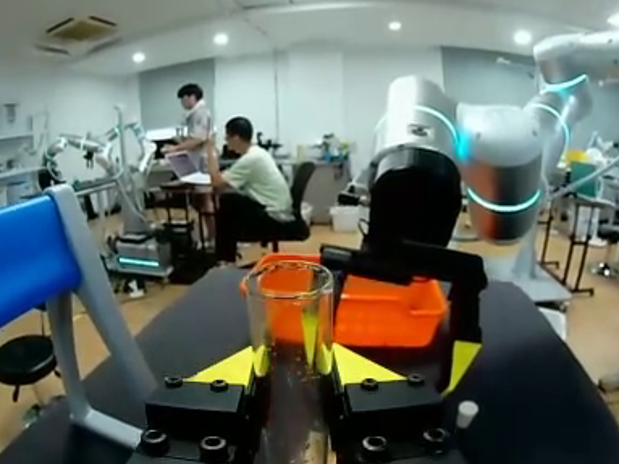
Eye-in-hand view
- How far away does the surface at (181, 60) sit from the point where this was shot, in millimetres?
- 4993 millimetres
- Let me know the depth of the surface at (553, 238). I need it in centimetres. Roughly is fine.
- 331 centimetres
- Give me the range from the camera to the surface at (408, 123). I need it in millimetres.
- 330 millimetres
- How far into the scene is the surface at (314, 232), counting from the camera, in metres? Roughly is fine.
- 3.80 metres
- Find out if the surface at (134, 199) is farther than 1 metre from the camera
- yes
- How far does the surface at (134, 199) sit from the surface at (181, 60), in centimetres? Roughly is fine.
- 360 centimetres
